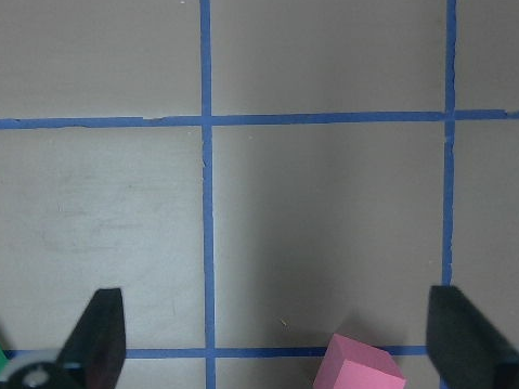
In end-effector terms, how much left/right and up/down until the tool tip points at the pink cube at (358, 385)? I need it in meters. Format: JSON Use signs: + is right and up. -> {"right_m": 0.091, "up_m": -0.211}
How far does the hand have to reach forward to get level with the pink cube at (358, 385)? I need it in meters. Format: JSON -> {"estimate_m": 0.265}
